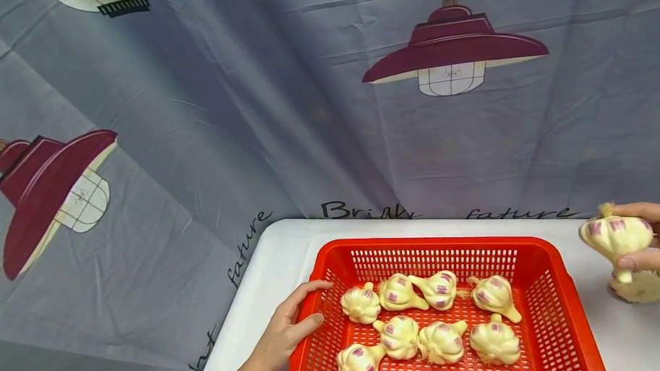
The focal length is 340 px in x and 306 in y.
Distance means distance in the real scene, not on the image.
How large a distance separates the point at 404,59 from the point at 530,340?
1.479ft

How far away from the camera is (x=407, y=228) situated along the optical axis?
639 millimetres

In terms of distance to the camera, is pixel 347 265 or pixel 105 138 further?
pixel 347 265

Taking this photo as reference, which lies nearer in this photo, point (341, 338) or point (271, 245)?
point (341, 338)

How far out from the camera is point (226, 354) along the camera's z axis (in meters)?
0.57

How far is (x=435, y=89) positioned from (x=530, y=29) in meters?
0.12

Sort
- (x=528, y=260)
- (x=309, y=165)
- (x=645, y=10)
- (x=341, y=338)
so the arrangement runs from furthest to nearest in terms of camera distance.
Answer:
(x=309, y=165) → (x=341, y=338) → (x=528, y=260) → (x=645, y=10)

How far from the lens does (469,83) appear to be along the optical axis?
40.2 cm

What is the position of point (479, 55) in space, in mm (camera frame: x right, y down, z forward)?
(167, -162, 371)

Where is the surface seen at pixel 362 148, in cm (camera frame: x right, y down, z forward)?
(5.0, -6.2, 51.9)

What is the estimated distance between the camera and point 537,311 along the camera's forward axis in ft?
1.49

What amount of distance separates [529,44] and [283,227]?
57.1 centimetres

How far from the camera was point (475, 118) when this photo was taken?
440 mm

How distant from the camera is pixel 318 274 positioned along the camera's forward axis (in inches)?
20.42

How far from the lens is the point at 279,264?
682 mm

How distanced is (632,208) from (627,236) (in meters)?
0.04

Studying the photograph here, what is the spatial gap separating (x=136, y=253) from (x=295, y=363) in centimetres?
24.7

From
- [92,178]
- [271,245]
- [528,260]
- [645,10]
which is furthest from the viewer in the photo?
[271,245]

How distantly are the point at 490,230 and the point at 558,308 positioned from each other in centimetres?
20.7

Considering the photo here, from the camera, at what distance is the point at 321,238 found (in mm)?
698

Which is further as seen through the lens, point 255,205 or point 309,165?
point 255,205

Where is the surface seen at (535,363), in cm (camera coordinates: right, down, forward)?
(27.5, 26.5, 43.5)

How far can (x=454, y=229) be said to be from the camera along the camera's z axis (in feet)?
2.01
